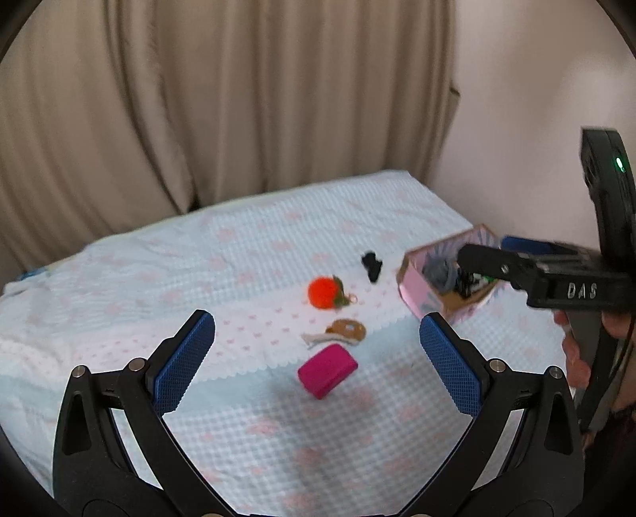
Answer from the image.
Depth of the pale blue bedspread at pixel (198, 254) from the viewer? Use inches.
25.2 in
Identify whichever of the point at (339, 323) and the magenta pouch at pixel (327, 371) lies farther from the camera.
The point at (339, 323)
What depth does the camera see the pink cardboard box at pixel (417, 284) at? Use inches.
19.6 in
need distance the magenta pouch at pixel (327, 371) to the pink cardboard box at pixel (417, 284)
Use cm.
26.5 cm
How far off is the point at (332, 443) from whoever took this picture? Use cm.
31.6 cm
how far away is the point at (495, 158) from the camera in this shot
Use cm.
71.6 cm
